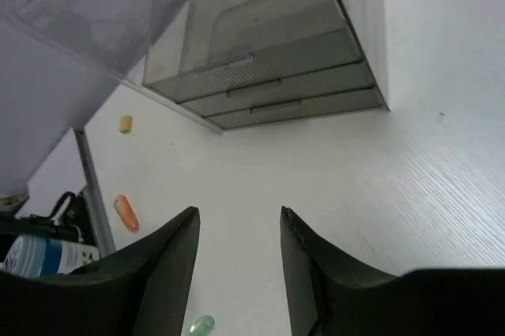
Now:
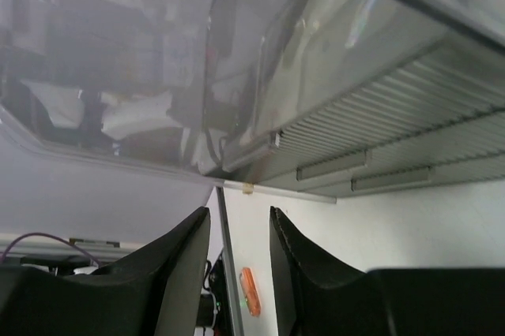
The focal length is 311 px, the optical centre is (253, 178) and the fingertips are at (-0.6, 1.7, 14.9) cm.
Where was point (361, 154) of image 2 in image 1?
[275, 82]
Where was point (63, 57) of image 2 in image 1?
out of view
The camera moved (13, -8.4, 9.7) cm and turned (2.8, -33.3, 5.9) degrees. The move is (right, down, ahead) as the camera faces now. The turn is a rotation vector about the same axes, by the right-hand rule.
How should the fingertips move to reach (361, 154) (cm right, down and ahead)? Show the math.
Match in image 1: (275, 82)
Lens distortion: small
With the camera's turn undone = (275, 82) rotated by (-2.8, 33.3, -5.9) degrees = (474, 65)
Shift in x = 474 − 361 = 113 px
Pixels from centre = 474 − 253 = 221 px
Depth = (focal length × move right − pixels from centre × move ahead) / shift = (311 × 13 − 221 × 9.7) / 113 = (4043 − 2143.7) / 113 = 1899.3 / 113 = 16.8 cm
Right of the camera = (x − centre x) × depth / focal length = (361 − 253) × 16.8 / 311 = 5.8 cm
Down from the camera = (y − centre y) × depth / focal length = (154 − 178) × 16.8 / 311 = -1.3 cm
From the fingertips = (right, down, depth) − fingertips = (5.8, -1.3, 16.8) − (-0.6, 1.7, 14.9) = (6.4, -3.0, 1.9) cm
Would closing now pinch that exact spot? no
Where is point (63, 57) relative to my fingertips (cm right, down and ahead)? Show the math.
Match in image 1: out of view, so can't triangulate
Depth ≈ 25.4 cm
Right of the camera ≈ -15.7 cm
Down from the camera ≈ -10.1 cm
From the fingertips = (right, down, depth) − fingertips = (-15.7, -10.1, 25.4) − (-0.6, 1.7, 14.9) = (-15.1, -11.8, 10.5) cm
Would closing now pinch that exact spot? no
